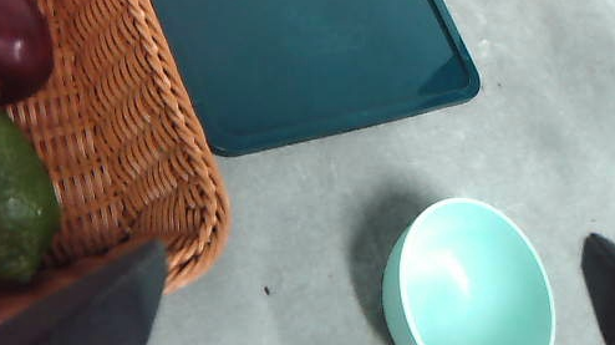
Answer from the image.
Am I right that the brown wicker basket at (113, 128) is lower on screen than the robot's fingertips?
No.
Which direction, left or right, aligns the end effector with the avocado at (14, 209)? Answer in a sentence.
The side of the gripper that the avocado at (14, 209) is on is the left.
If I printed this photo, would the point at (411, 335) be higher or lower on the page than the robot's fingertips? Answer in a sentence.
The point at (411, 335) is lower in the photo.
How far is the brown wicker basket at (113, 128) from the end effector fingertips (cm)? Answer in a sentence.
From the fingertips, the distance to the brown wicker basket at (113, 128) comes to 23.3 centimeters.
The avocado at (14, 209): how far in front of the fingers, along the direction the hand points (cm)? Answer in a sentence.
The remaining forward travel before the fingers are even with the avocado at (14, 209) is 10.8 centimeters.
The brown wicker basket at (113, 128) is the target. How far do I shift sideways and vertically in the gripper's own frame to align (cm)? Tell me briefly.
Move 14.3 centimeters to the left and 4.2 centimeters down.
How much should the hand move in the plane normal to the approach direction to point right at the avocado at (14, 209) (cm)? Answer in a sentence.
It's 15.5 centimeters to the left and 5.1 centimeters down in the gripper's frame.
